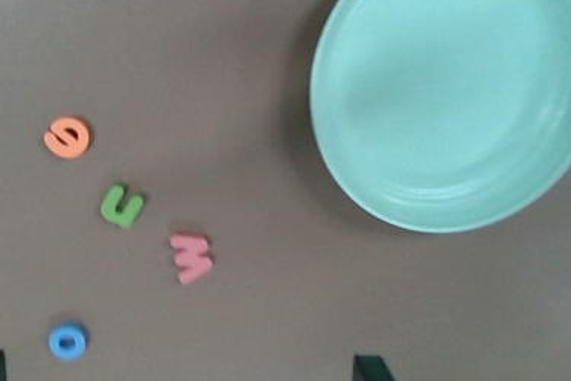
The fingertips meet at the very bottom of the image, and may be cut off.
Robot self-check: advance 40 cm in gripper direction; still short of the green plate at (462, 72)?
1. No
2. Yes
1.
Teleop question: on the wrist feed, do I drive up or down to aim at the green plate at (462, 72)?
1. up
2. down
1.
Quick one: lateral offset from the jaws to the green plate at (462, 72)?
1. right 17 cm
2. left 17 cm
1.
